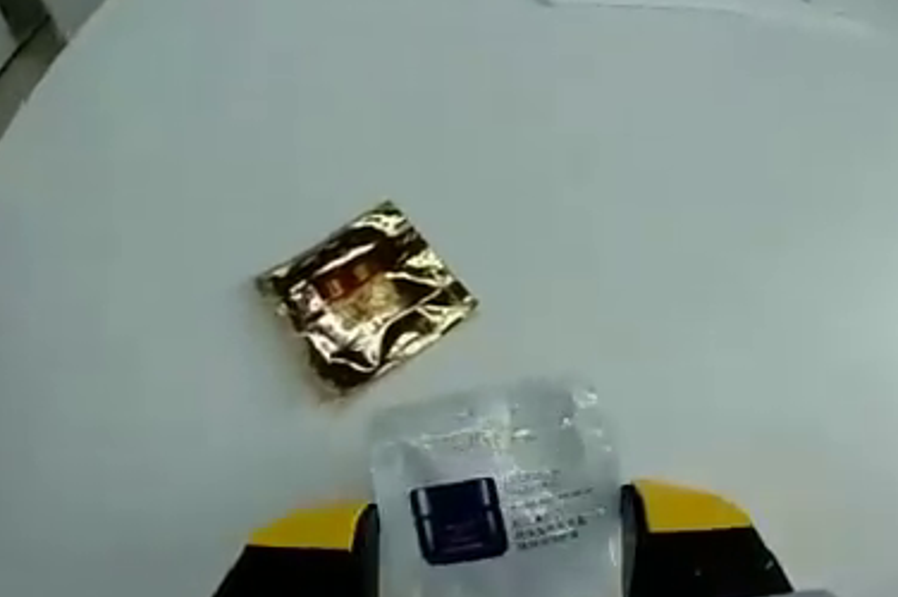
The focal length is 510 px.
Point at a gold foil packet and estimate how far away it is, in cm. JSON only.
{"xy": [368, 299], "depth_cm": 17.8}
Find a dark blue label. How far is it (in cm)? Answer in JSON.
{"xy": [488, 502], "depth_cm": 11.1}
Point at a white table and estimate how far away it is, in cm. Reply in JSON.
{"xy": [674, 165], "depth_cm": 21.7}
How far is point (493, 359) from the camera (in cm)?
16.8
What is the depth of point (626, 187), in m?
0.210
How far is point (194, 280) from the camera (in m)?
0.187
